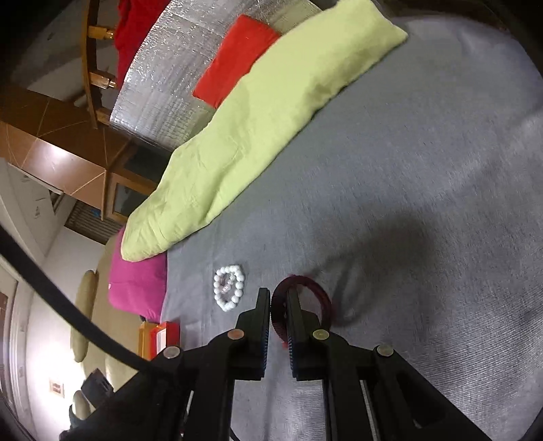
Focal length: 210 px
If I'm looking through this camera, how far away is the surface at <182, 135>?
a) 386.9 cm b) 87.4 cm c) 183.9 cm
b)

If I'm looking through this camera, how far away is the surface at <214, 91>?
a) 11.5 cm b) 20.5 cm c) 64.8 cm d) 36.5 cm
c)

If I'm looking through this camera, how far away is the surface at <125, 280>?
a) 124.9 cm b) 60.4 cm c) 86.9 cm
b)

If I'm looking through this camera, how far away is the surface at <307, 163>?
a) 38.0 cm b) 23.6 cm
b)

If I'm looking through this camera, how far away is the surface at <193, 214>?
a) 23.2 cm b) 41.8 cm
b)

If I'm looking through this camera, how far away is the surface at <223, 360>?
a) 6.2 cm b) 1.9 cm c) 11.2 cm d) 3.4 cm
a)

